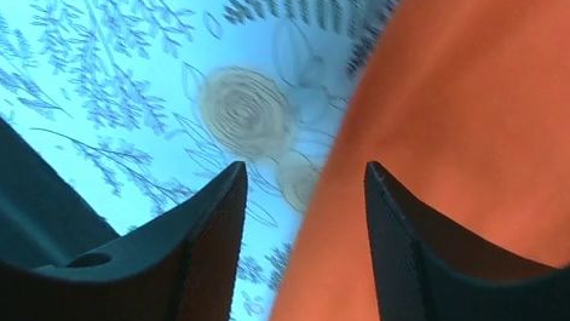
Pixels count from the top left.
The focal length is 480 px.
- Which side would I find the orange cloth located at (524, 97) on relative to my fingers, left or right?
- My answer: right.
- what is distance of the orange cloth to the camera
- 5.6in from the camera.
